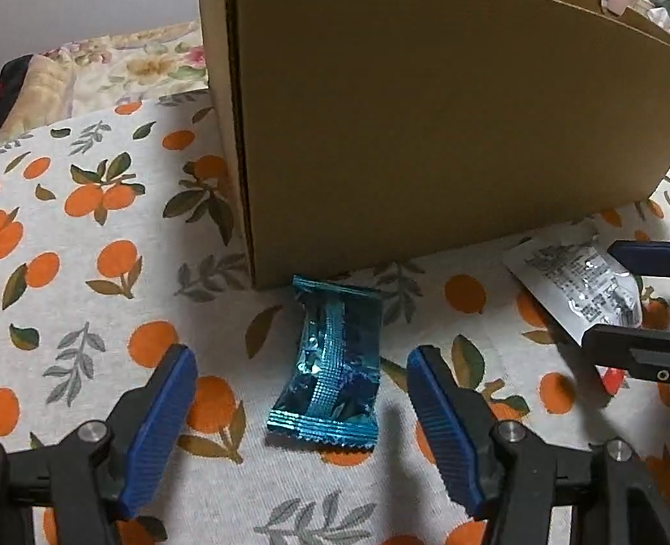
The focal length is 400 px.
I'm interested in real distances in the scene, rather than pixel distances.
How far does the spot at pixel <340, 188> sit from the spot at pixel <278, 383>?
Straight line: 2.8 in.
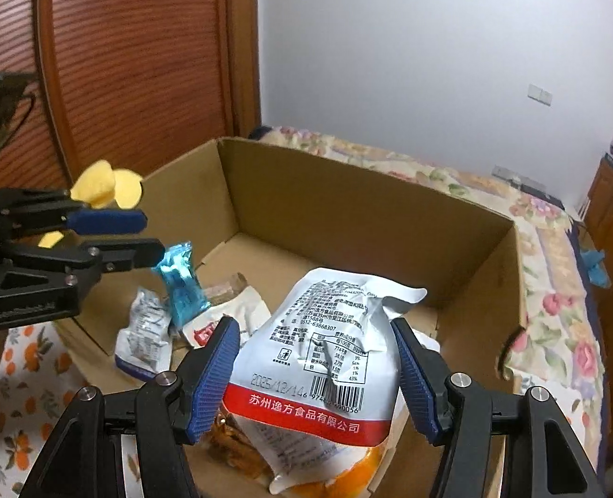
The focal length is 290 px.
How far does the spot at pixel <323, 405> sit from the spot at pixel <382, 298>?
Straight line: 1.9 in.
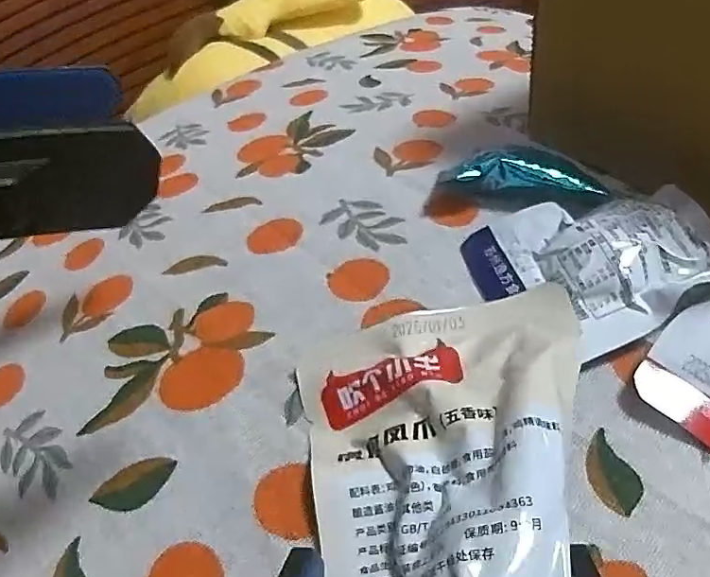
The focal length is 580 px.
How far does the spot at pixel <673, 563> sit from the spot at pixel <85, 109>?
Straight line: 7.6 in.
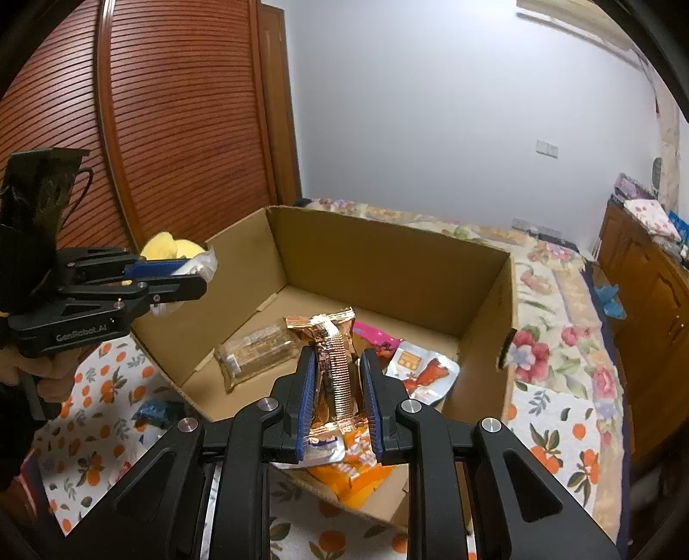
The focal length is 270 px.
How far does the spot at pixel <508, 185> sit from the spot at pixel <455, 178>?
Straight line: 15.8 in.
